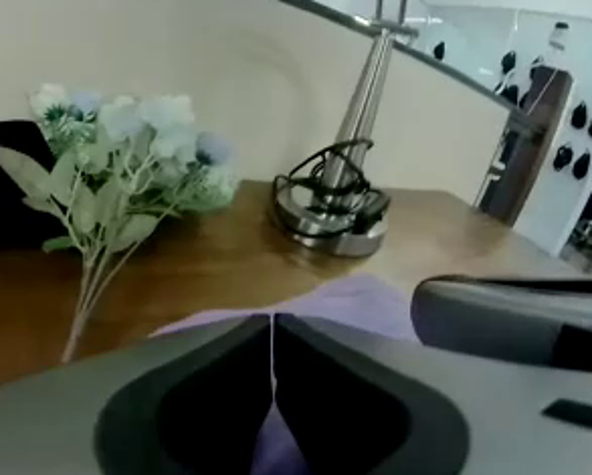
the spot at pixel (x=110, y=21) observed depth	23.3 cm.
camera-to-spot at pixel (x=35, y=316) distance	15.3 cm.
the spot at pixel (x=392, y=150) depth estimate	54.9 cm.
